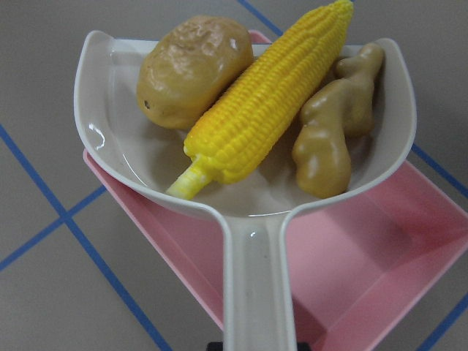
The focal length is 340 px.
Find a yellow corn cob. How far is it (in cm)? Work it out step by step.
Position in the image: (236, 133)
Edge pixels: (237, 78), (289, 124)
Span in the image = √((289 - 237)² + (124 - 78)²) = 69 px
Physical span ≈ 4.3 cm
Depth = focal length × physical span / span in the image = 340 × 4.3 / 69 = 21.2 cm
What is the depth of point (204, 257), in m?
0.398
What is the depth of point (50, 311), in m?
0.387
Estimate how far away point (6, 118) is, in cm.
46.6
